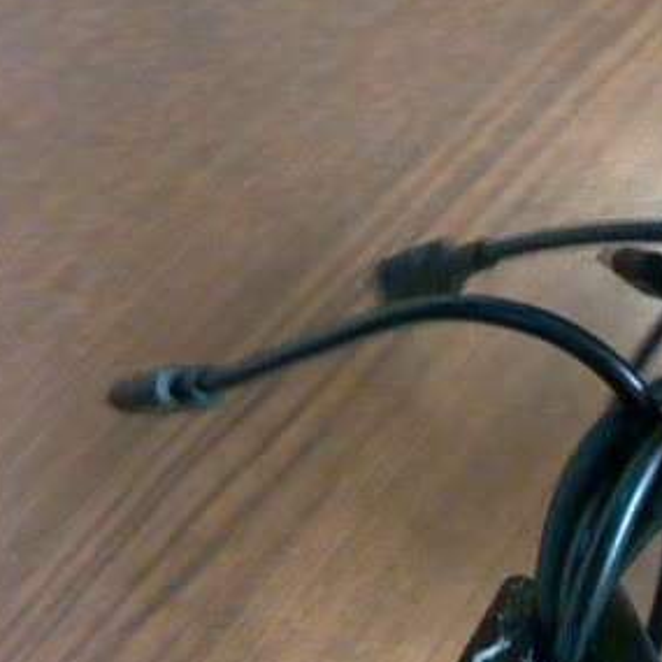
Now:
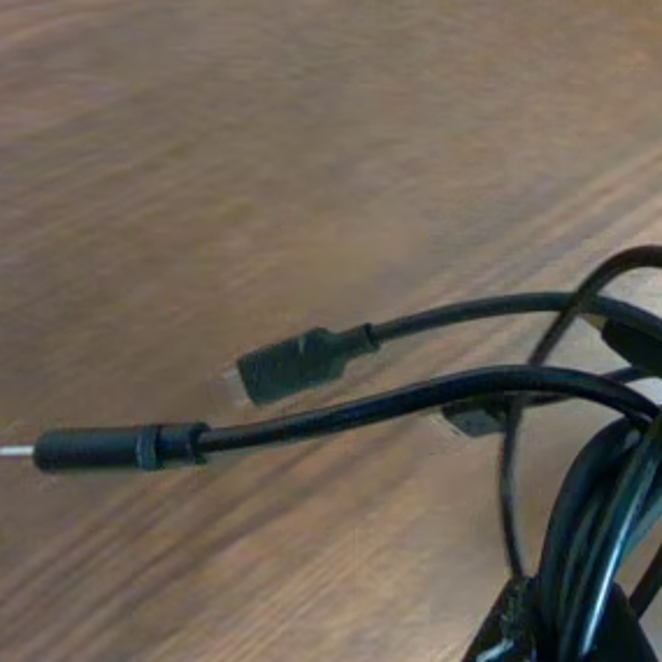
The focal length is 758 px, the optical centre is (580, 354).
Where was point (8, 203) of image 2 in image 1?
out of view
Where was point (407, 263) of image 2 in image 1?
[269, 272]
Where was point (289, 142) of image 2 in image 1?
[104, 182]
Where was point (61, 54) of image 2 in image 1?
out of view
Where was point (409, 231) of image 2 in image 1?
[263, 236]
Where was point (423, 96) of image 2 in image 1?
[244, 80]
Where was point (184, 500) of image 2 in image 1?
[87, 589]
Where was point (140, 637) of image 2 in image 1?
out of view
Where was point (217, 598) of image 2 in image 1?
out of view
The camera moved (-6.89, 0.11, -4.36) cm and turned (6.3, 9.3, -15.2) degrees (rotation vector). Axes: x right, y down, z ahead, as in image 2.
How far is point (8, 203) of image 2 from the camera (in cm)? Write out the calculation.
In image 1: out of view, so can't triangulate
Estimated depth ≈ 21.6 cm
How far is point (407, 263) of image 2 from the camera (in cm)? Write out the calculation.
In image 1: (269, 272)
Lens distortion: small
Corrected for the turn = (269, 272) rotated by (-6.3, -9.3, 15.2) degrees = (145, 251)
Disparity in x = 145 − 407 = -262 px
Pixels from centre = 145 − 580 = -435 px
Depth = (focal length × move right − pixels from centre × move ahead) / disparity = (758 × (-6.89) − (-435) × (-4.36)) / (-262) = (-5222.62 − 1896.6) / (-262) = -7119.22 / (-262) = 27.2 cm
